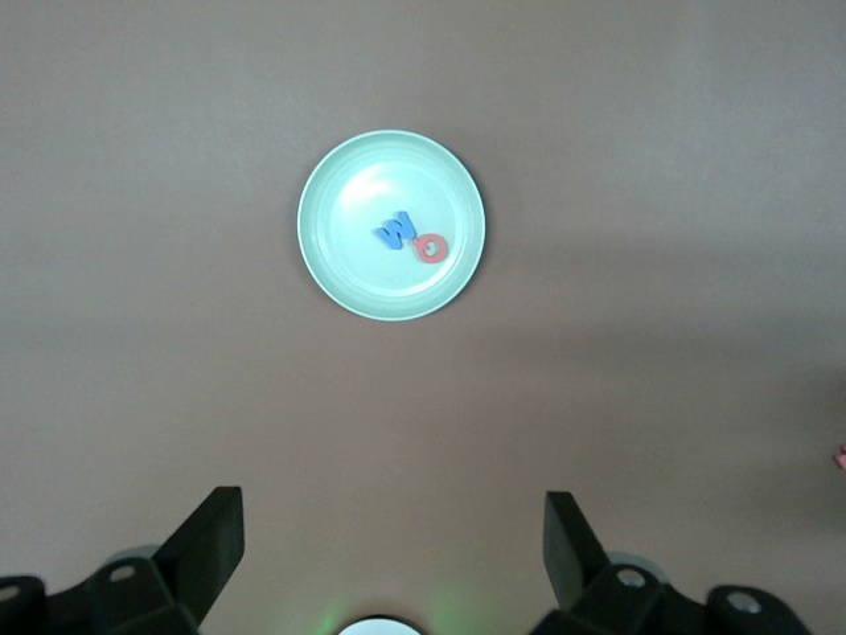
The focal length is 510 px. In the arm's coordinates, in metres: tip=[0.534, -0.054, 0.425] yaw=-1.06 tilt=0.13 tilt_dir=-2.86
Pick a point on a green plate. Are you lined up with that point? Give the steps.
Green plate: pixel (391, 212)
Spot straight below the gripper: (428, 300)
Gap right in the image: about -0.038 m
Gap up in the image: about 0.097 m
Image right, in the arm's axes = (cos(yaw), sin(yaw)) = (cos(-1.06), sin(-1.06)) = (0.489, -0.872)
Image up, in the arm's axes = (-sin(yaw), cos(yaw)) = (0.872, 0.489)
Move = gap right * image right + gap up * image up = -0.038 * (0.489, -0.872) + 0.097 * (0.872, 0.489) = (0.066, 0.081) m
Goal = tip + move = (0.534, -0.054) + (0.066, 0.081) = (0.600, 0.027) m
Length of the move = sqrt(0.066^2 + 0.081^2) = 0.104 m
Lined up (within 0.02 m)? 0.104 >= 0.02, so no
